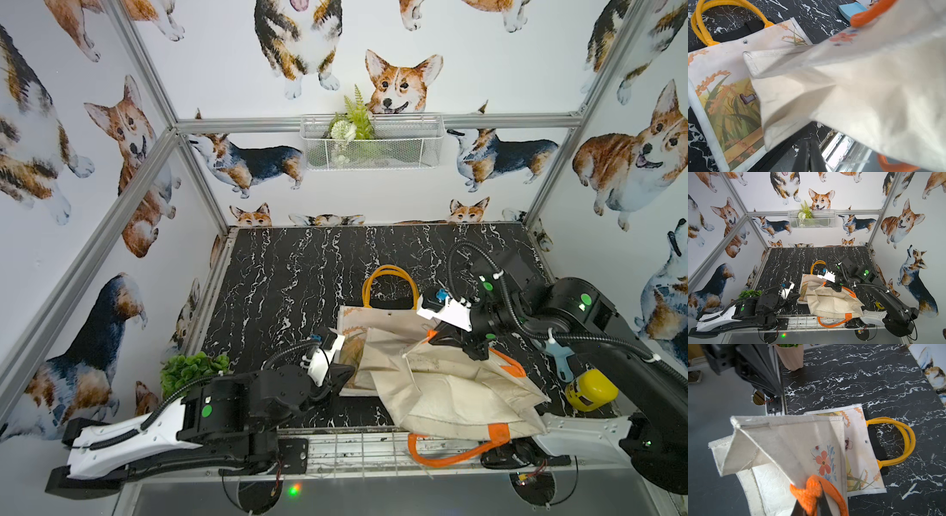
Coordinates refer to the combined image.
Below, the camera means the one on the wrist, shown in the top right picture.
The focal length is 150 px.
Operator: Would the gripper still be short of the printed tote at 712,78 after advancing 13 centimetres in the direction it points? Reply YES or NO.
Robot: YES
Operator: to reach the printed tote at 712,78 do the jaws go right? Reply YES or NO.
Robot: NO
